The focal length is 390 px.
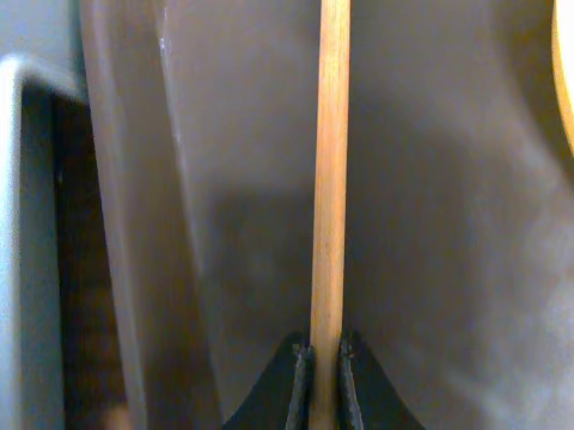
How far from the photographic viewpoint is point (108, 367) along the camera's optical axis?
9.9 cm

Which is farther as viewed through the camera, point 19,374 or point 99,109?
point 99,109

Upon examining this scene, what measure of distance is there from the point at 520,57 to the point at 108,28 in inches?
4.30

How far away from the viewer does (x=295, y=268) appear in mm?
101

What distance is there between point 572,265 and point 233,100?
3.84 inches

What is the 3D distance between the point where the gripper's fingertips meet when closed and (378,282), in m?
0.023

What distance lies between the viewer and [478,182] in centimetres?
9.5

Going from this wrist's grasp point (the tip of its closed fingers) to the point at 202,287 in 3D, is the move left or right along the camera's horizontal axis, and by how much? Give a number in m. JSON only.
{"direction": "left", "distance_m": 0.029}

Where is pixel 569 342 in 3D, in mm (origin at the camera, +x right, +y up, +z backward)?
(68, -31, -87)

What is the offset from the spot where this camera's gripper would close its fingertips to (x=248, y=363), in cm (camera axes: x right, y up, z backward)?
(-1.7, -0.4, -0.6)

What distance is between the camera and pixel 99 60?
103 mm

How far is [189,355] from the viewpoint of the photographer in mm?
102

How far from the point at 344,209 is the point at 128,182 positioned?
0.055 metres

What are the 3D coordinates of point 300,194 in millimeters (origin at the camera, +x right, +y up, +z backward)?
(4, 6, -103)

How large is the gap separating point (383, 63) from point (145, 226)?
76 mm

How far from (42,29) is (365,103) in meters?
0.080

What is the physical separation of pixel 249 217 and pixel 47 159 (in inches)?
1.97

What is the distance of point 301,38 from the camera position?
10.8 cm

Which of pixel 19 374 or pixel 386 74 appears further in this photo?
pixel 386 74

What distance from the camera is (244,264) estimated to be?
10.4 centimetres

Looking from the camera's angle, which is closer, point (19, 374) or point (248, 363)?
point (19, 374)

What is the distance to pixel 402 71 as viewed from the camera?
102 mm

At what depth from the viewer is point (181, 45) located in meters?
0.114

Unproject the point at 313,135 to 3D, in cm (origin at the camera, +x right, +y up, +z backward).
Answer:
(0.7, 2.1, -10.4)
